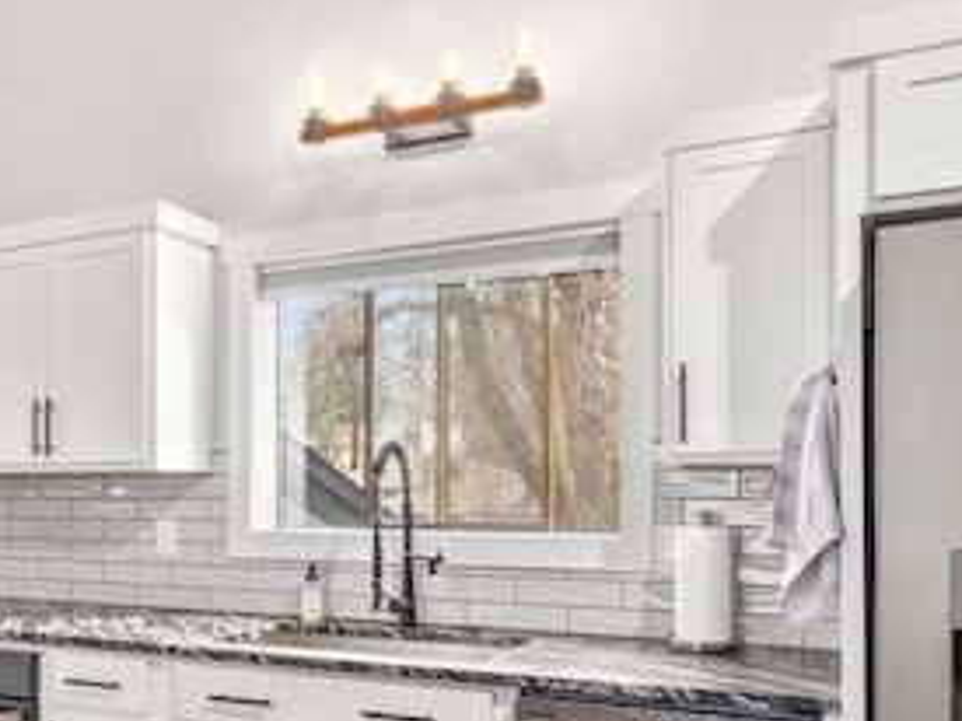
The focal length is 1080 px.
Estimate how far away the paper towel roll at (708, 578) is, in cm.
267.0
